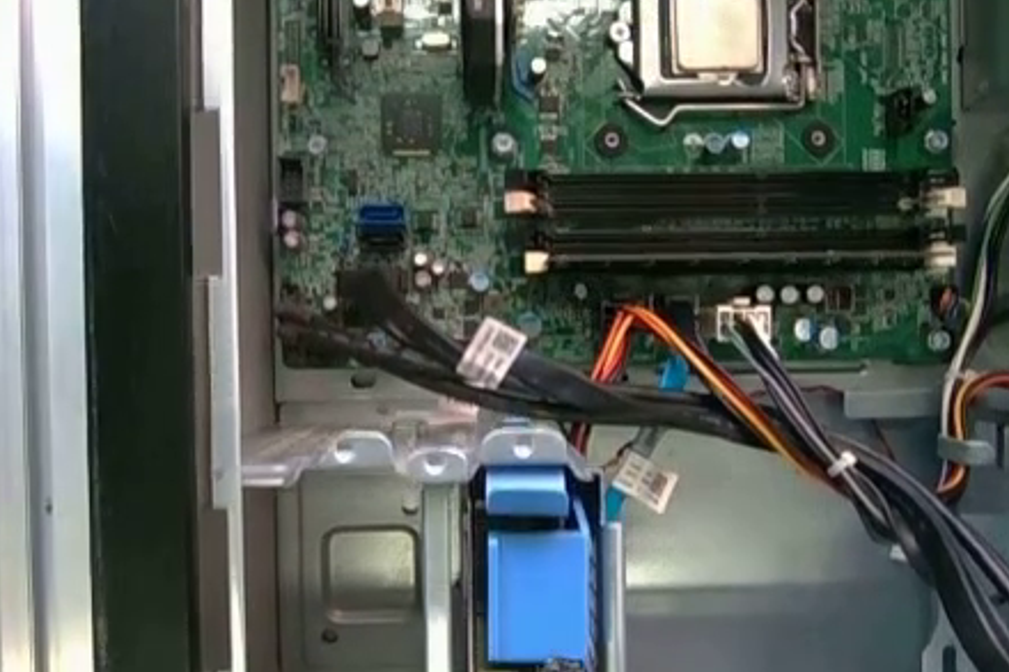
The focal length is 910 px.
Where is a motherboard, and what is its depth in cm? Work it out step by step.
Location: (615, 56)
Endpoints: (278, 86), (950, 86)
Span in pixels = 950 - 278 = 672 px
Real span: about 24.4 cm
Distance = focal length * real span / span in pixels = 910 * 24.4 / 672 = 33.0 cm
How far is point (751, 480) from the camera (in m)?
0.35
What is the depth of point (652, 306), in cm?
32.0
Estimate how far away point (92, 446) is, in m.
0.17
